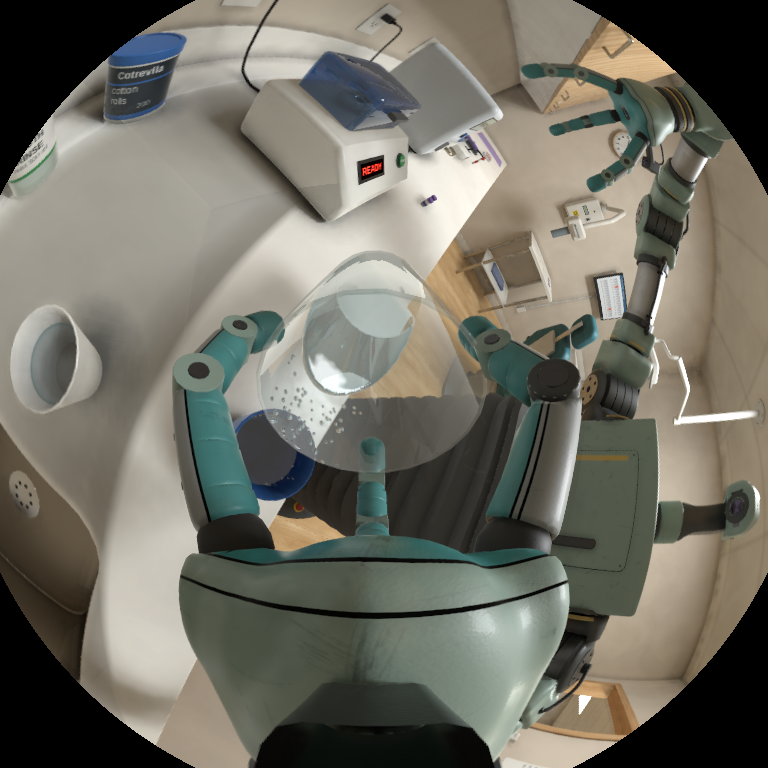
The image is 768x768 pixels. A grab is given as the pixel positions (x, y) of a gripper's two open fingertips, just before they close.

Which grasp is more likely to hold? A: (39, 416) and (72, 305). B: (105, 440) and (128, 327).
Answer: A

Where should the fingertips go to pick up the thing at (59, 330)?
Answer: [[63, 424], [87, 313]]

